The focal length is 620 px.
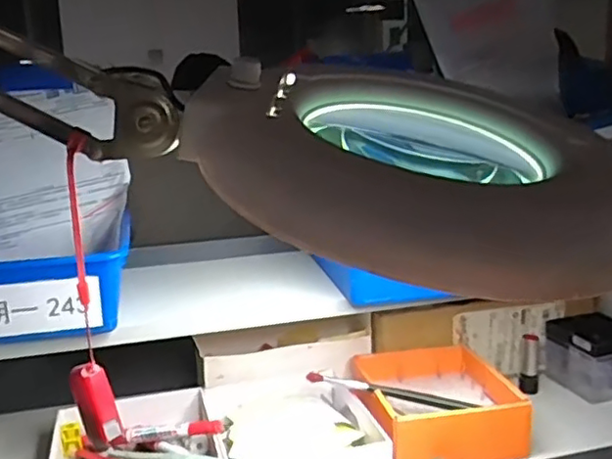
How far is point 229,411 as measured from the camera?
58.0 centimetres

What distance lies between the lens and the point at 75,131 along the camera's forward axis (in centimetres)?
33.5

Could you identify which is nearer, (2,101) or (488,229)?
(488,229)

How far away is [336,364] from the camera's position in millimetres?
618

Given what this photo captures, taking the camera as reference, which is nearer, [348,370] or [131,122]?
[131,122]

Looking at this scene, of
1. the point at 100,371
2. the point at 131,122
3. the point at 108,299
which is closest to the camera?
the point at 131,122

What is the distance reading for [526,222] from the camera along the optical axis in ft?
0.85

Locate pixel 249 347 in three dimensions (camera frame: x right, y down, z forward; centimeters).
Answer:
(-6.2, 12.7, 66.7)

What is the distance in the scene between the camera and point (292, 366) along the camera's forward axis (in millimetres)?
610

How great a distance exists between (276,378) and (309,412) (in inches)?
1.86

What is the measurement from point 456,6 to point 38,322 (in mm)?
517

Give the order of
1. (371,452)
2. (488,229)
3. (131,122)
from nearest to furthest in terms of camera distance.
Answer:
(488,229)
(131,122)
(371,452)

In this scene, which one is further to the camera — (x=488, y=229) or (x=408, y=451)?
(x=408, y=451)

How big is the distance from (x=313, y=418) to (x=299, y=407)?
0.02m

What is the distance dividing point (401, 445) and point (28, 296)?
1.043 feet

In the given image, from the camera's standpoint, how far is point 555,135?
338 millimetres

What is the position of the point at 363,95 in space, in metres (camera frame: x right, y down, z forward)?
(0.034, -0.080, 0.366)

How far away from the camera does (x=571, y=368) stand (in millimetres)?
646

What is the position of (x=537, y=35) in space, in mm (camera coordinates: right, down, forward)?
(255, -215, 696)

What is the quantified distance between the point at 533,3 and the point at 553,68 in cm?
7.4

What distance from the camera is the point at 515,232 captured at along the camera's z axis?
0.26 m

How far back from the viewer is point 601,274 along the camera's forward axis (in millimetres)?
251

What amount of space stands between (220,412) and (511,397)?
10.19 inches
